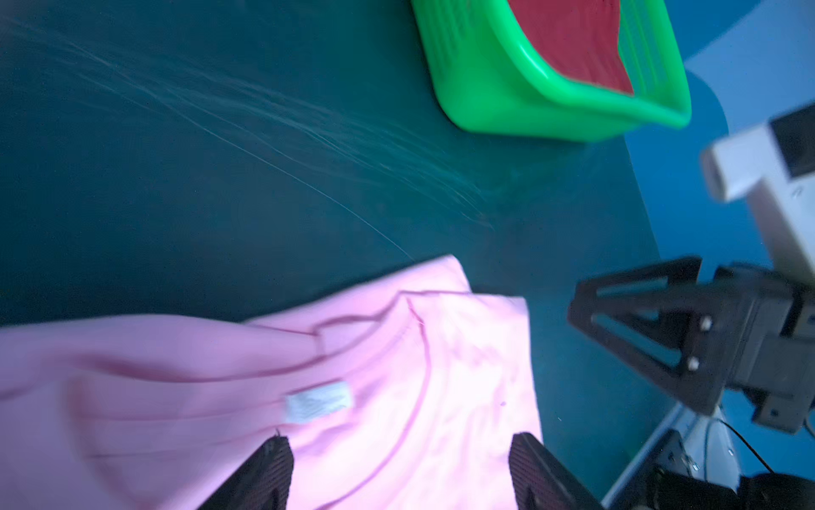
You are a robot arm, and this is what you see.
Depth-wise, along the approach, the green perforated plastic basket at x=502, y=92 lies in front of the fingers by 178 millimeters.
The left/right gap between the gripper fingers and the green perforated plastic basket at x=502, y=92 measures 73 millimeters to the right.
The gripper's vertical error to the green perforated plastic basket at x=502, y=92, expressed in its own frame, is 101 millimeters up.
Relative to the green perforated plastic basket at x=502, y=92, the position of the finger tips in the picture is lower.
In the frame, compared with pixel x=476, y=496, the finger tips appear higher.
